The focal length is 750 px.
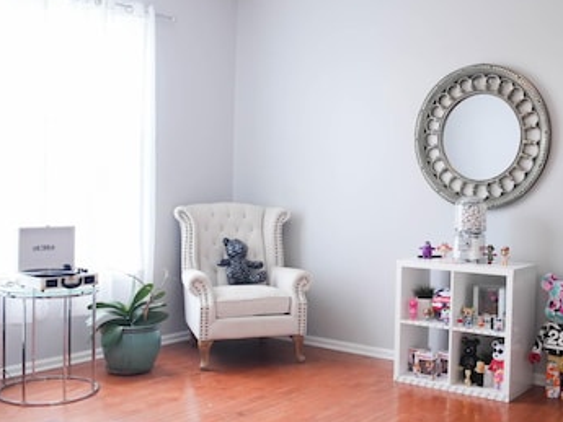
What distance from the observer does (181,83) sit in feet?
17.7

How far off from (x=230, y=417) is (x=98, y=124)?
2088mm

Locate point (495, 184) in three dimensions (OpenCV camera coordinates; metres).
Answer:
(1.31, -0.16, 4.45)

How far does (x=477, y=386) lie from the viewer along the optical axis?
13.6 ft

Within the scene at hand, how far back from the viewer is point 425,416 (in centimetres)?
375

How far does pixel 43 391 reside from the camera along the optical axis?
4.22m

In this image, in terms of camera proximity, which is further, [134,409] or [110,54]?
[110,54]

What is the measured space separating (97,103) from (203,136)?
993 millimetres

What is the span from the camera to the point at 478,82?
14.7 ft

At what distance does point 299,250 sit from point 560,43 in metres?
2.33

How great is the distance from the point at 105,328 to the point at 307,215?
162 centimetres

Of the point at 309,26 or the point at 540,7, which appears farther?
the point at 309,26

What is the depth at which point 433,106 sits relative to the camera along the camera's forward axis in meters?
4.69

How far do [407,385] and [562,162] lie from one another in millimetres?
1590

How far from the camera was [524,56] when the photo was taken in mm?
4339

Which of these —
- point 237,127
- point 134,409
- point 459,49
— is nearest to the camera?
point 134,409

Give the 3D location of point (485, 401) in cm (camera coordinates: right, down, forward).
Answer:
(111, 104, 398)

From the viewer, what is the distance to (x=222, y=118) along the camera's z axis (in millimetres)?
5730

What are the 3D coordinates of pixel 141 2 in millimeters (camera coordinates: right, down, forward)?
(-931, -1399, 5100)

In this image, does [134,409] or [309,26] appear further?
[309,26]

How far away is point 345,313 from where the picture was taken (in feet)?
17.2

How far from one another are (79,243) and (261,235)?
1268mm

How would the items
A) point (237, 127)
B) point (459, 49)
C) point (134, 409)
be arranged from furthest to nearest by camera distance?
point (237, 127) → point (459, 49) → point (134, 409)
